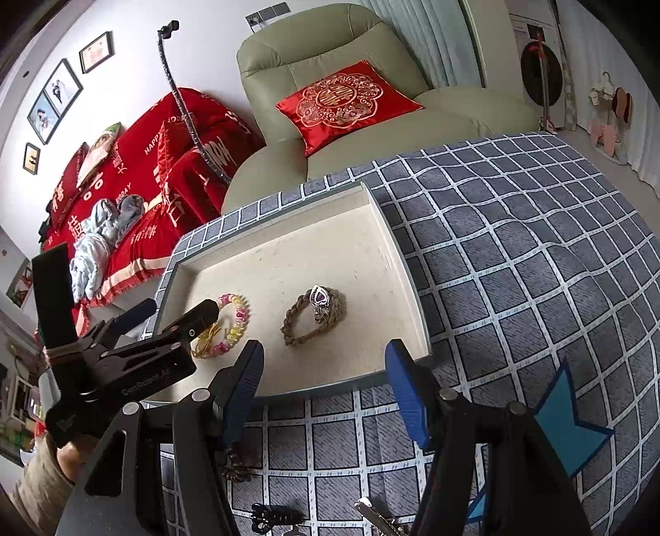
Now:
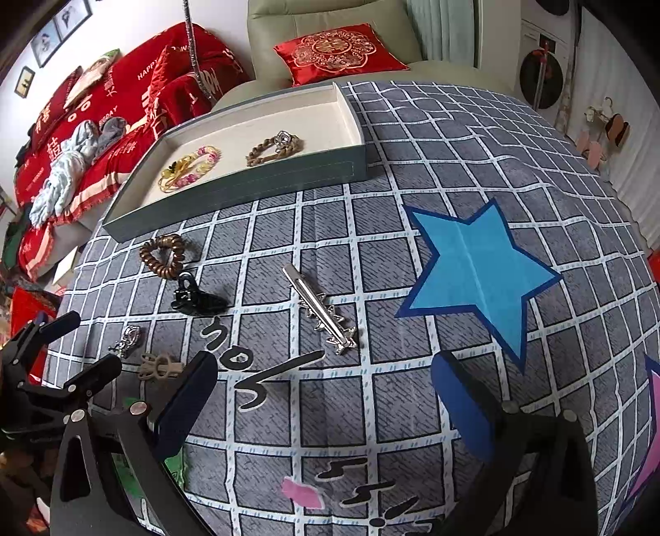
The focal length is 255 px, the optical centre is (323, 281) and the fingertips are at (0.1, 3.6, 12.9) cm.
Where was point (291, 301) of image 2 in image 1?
[364, 522]
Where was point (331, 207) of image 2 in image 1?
[394, 418]
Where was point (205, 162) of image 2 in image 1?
[234, 325]
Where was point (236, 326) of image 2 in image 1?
[315, 535]
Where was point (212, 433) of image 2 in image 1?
out of view
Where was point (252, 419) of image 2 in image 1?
out of view
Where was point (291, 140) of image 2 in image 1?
[331, 302]
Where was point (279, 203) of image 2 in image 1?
[335, 409]
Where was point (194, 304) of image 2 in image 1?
[270, 518]
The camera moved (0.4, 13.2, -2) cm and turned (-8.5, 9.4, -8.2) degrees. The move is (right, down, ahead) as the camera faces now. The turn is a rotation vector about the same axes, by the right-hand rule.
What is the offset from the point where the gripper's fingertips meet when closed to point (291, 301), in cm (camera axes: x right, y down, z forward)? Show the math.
In image 1: (364, 522)
Lens distortion: too large to triangulate
Depth ≈ 15.5 cm
Right of the camera = (x - centre x) · depth / focal length = (291 - 323) · 15.5 / 255 = -1.9 cm
Down from the camera = (y - centre y) · depth / focal length = (301 - 281) · 15.5 / 255 = 1.2 cm
From the fingertips = (right, down, depth) - fingertips = (-1.9, 1.2, 15.5) - (0.1, 3.6, 12.9) = (-2.0, -2.4, 2.6) cm
Would the fingertips close on that exact spot? no
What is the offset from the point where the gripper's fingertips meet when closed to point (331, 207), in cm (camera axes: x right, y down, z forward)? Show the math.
In image 1: (394, 418)
Lens distortion: too large to triangulate
Depth ≈ 18.9 cm
Right of the camera ≈ 0.6 cm
Down from the camera ≈ -5.7 cm
From the fingertips = (right, down, depth) - fingertips = (0.6, -5.7, 18.9) - (0.1, 3.6, 12.9) = (0.5, -9.3, 6.0) cm
Would the fingertips close on that exact spot? no
